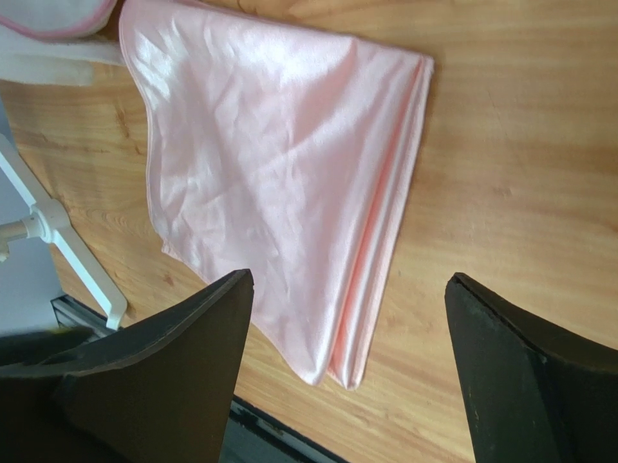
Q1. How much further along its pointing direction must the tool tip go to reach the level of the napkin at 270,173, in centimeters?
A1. 14.5 cm

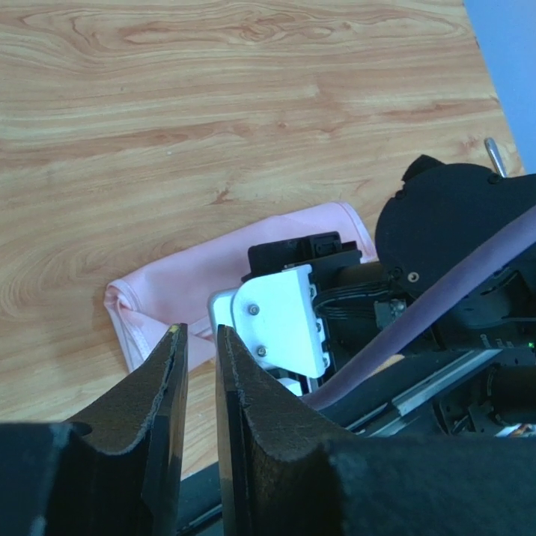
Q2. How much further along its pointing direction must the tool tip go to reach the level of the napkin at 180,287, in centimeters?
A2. 15.5 cm

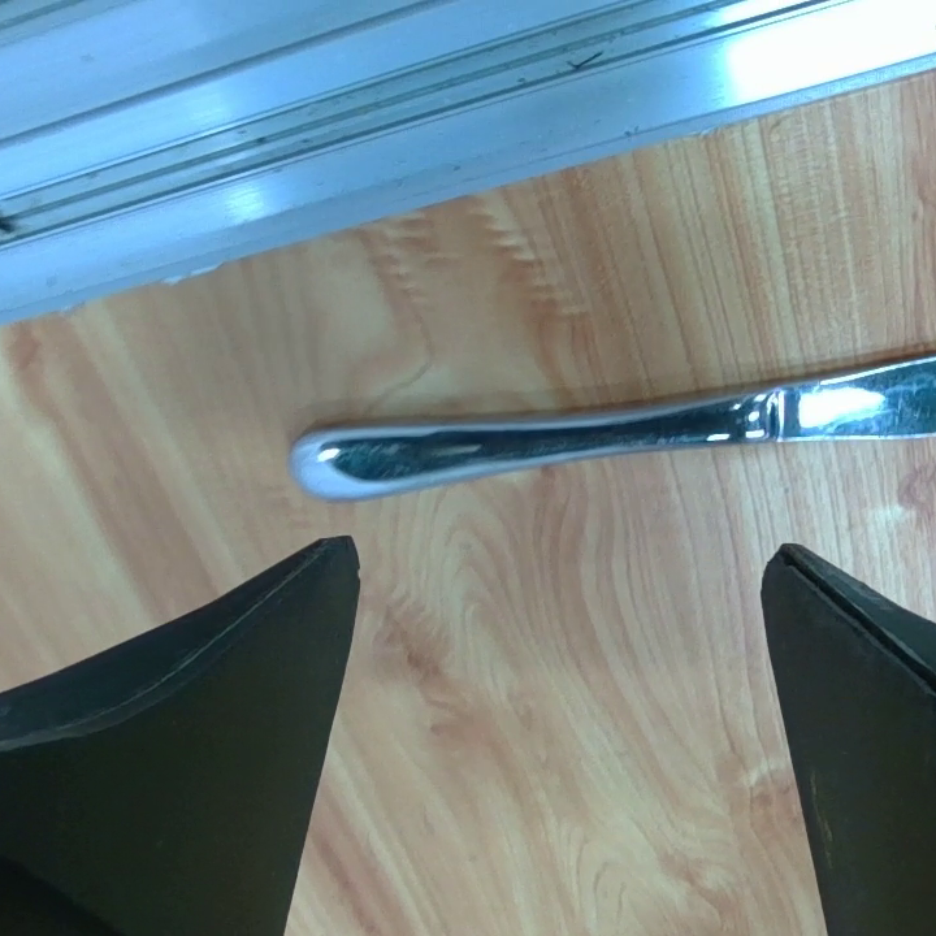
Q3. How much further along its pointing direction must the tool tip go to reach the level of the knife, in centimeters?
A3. 2.9 cm

